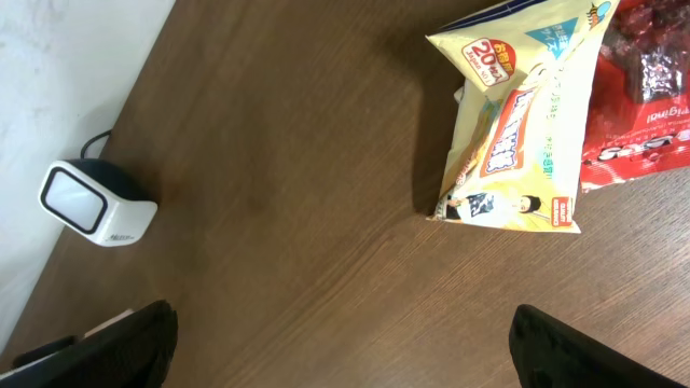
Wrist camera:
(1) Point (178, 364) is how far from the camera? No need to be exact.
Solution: Approximately 54 centimetres.
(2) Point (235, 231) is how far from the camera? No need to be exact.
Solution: Approximately 47 centimetres.
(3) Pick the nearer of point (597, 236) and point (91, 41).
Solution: Point (597, 236).
